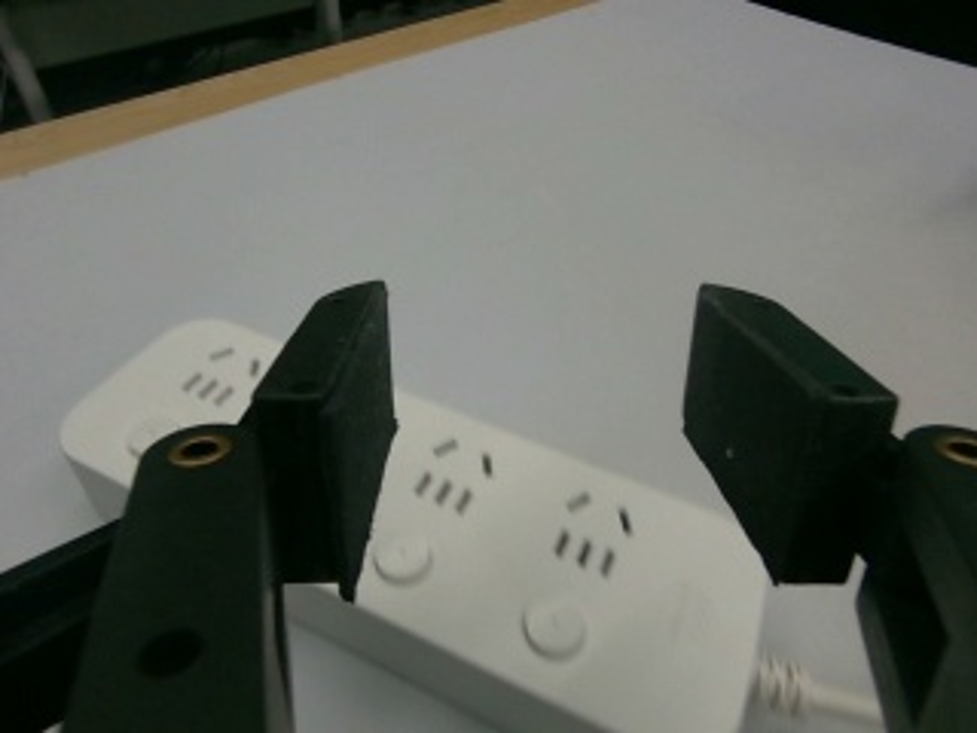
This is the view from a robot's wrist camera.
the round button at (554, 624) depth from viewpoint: 16.1 cm.
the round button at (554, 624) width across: 1.4 cm.
